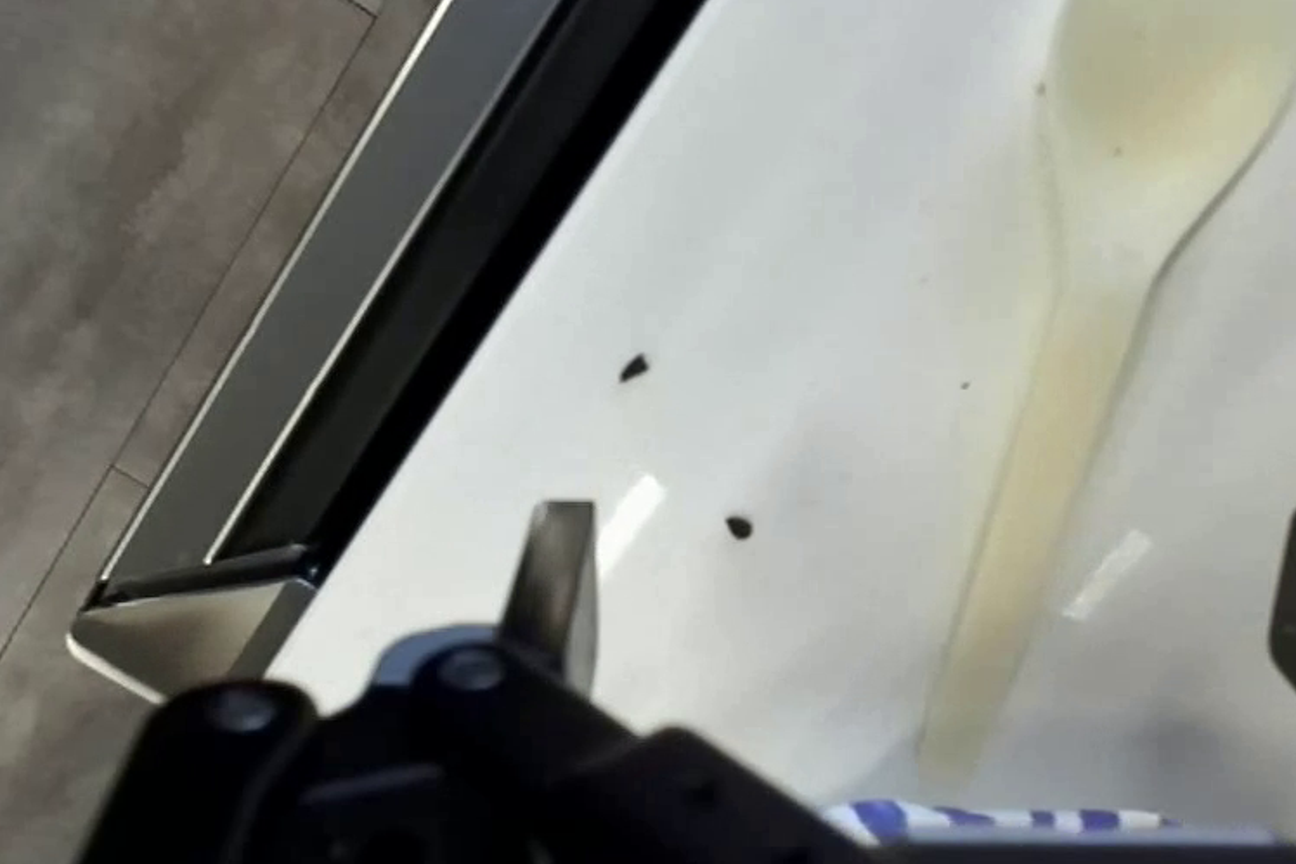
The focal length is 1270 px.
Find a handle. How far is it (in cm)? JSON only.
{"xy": [1097, 315], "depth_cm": 20.2}
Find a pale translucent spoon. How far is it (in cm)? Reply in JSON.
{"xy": [1191, 7], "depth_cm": 18.6}
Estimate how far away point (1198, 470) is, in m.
0.210
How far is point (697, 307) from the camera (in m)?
0.203
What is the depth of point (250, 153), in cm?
105.4
